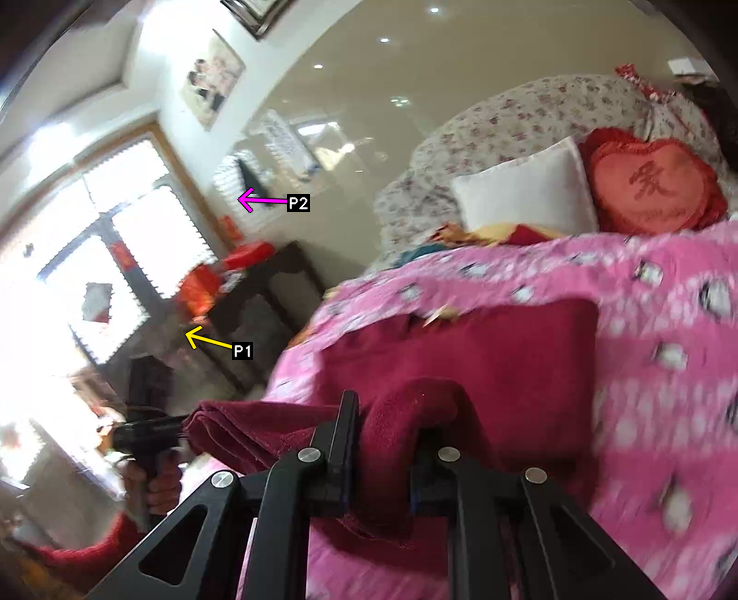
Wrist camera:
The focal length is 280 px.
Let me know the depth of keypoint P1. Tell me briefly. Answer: Keypoint P1 sits about 2.10 m away.
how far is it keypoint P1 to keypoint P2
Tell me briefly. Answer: I'd say 1.22 m.
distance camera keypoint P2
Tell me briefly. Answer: About 1.95 m from the camera.
